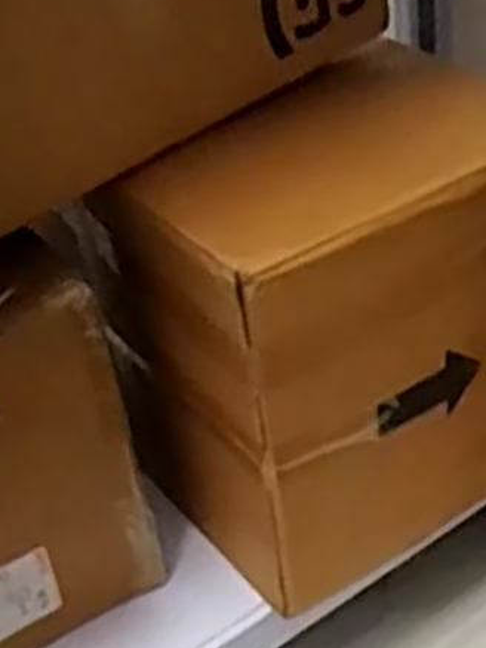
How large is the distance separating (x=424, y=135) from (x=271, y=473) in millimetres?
276

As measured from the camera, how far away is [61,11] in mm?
776

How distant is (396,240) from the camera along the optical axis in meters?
0.79

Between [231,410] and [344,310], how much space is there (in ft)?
0.37

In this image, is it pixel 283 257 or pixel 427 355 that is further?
pixel 427 355

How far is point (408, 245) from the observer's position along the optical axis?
0.80 m

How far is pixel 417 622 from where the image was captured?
3.607ft

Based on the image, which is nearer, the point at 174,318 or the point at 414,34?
the point at 174,318

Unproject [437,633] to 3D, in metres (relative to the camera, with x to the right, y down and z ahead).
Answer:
(0.191, 0.304, 1.082)

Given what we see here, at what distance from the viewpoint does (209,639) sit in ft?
3.08

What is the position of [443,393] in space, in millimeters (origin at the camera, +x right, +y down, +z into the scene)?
(162, 56, 903)

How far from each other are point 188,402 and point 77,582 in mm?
176

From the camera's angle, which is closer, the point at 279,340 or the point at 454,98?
the point at 279,340

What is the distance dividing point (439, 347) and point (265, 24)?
0.28 meters

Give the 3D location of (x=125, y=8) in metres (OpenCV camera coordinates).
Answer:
(-0.080, -0.216, 0.801)

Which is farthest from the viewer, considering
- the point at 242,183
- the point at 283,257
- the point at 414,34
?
the point at 414,34

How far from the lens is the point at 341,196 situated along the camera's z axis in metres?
0.79

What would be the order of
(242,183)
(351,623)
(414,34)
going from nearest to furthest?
(242,183)
(351,623)
(414,34)

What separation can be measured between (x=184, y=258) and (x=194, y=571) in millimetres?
332

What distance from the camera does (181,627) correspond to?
3.114ft

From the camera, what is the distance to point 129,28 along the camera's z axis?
2.658ft

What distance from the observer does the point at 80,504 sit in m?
0.89

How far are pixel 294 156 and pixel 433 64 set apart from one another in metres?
0.15
